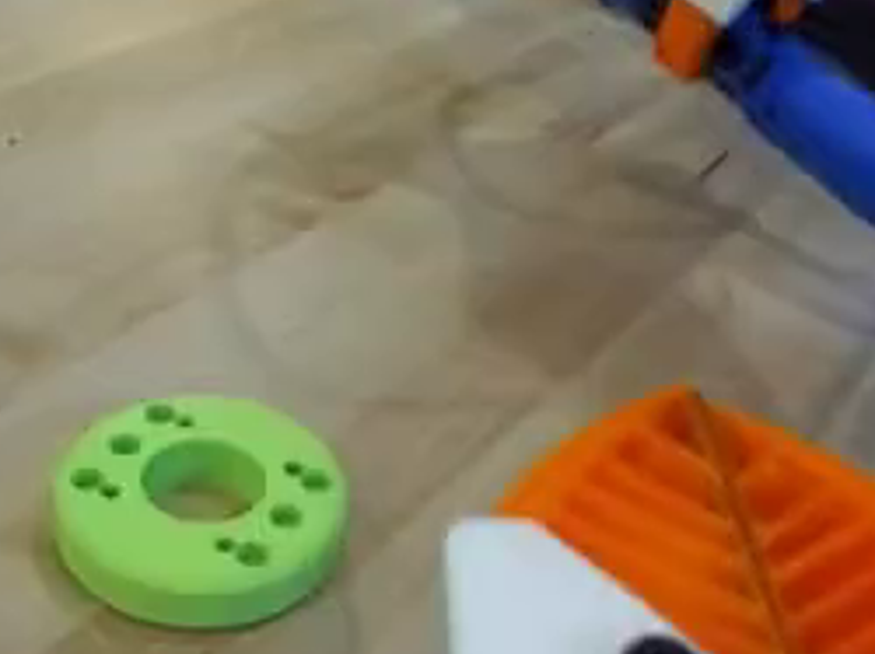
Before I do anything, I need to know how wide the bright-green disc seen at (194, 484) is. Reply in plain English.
Something like 85 mm.
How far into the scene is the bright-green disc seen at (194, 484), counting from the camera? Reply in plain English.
407 mm or so.
